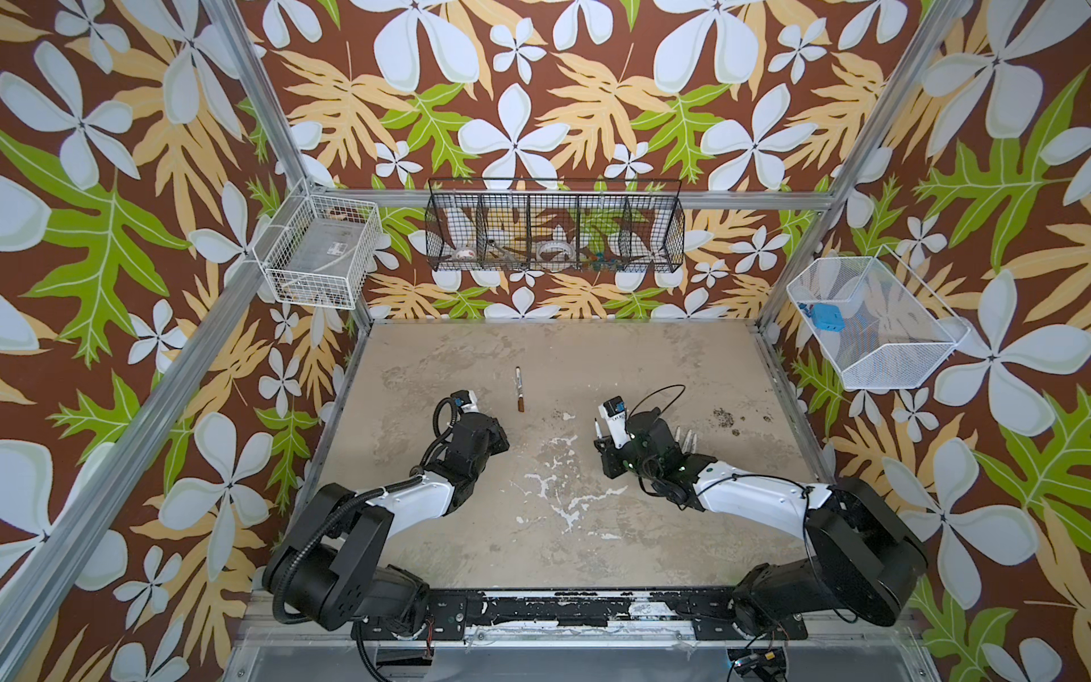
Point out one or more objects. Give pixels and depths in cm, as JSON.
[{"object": "black wire basket", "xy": [530, 224], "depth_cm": 98.3}, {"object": "blue object in basket", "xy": [827, 316], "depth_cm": 87.3}, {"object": "black base rail", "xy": [653, 615], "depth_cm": 76.7}, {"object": "white mesh basket", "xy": [896, 334], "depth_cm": 78.7}, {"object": "white wire basket", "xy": [320, 252], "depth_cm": 86.9}]
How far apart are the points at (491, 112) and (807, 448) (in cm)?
102.7
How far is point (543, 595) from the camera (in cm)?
78.5
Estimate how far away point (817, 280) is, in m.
1.032
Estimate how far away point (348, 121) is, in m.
0.832
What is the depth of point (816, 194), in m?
0.951
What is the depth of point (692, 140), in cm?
86.0
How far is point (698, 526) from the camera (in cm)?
86.3
